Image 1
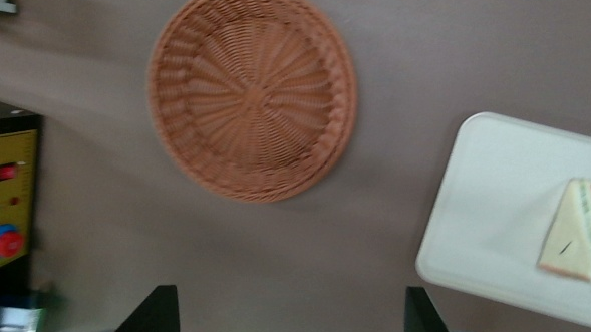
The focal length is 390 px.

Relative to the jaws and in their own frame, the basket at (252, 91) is 3 in left, 4 in up and 17 in forward.
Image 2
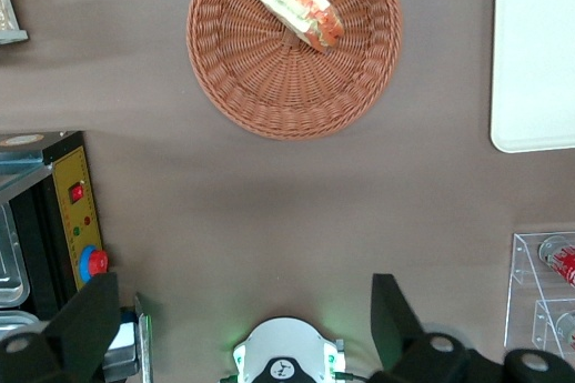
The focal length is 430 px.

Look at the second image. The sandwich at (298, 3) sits 17 in from the gripper's fingertips.
